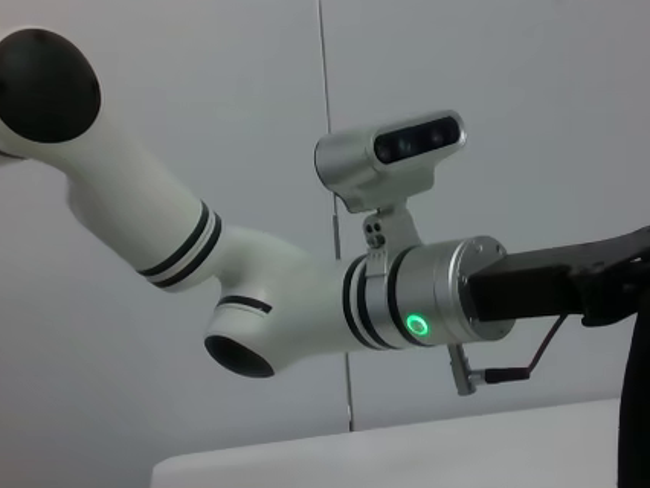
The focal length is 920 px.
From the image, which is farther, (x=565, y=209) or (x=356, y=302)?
(x=565, y=209)

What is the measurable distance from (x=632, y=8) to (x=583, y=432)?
1.375 feet

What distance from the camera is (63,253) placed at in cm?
85.7

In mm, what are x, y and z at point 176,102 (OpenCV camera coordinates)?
(-137, -131, 859)

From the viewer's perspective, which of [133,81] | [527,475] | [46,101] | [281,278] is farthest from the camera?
[133,81]

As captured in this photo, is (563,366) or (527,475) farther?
(563,366)

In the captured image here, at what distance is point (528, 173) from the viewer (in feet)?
2.983

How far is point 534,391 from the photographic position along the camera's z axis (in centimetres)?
93.1

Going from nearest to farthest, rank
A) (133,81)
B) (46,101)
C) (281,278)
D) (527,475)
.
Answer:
(46,101) → (281,278) → (527,475) → (133,81)

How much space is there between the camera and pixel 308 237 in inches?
34.91

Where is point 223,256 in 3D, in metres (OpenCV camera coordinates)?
(-0.065, 0.008, 0.595)

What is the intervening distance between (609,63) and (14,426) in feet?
2.172

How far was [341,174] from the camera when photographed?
54.2 cm

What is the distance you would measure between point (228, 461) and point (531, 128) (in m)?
0.428

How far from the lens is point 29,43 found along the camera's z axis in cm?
49.5

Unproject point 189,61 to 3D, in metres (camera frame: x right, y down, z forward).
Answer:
(-0.125, -0.169, 0.857)

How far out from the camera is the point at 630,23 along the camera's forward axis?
0.908 metres

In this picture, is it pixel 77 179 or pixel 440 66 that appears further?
pixel 440 66

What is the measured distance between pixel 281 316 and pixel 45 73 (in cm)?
20.3

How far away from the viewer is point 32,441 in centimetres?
86.4

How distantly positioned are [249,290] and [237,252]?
1.01 inches

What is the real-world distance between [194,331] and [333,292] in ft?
1.110

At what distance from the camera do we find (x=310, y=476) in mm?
775
